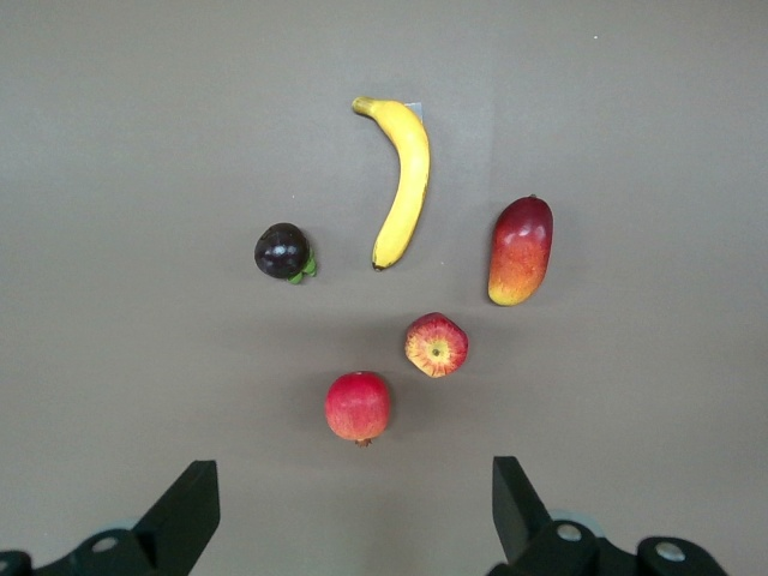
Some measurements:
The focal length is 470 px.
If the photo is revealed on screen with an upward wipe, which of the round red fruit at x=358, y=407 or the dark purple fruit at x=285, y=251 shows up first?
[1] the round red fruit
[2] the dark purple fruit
[1] the round red fruit
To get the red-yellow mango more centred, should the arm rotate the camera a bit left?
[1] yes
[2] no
[2] no
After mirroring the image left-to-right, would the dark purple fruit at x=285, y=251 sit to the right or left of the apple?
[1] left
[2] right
[2] right
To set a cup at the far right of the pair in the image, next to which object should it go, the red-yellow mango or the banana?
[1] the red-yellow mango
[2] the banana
[1] the red-yellow mango
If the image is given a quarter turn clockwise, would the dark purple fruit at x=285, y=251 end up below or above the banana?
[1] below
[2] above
[2] above
